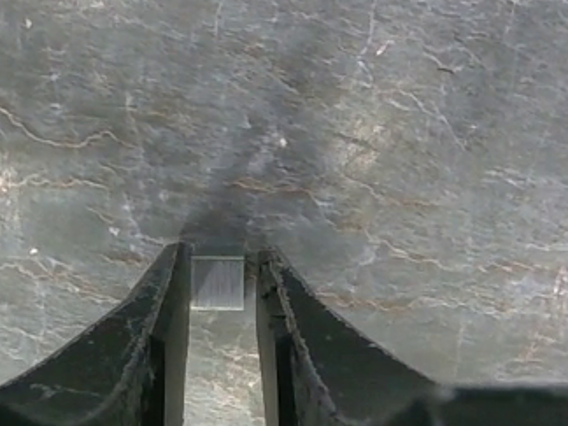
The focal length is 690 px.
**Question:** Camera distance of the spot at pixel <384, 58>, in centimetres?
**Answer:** roughly 14.2 centimetres

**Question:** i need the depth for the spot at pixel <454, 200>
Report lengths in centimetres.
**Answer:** roughly 15.2 centimetres

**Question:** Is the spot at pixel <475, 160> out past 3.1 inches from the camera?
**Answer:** yes

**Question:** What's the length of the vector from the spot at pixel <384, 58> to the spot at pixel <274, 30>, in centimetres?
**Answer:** roughly 2.3 centimetres

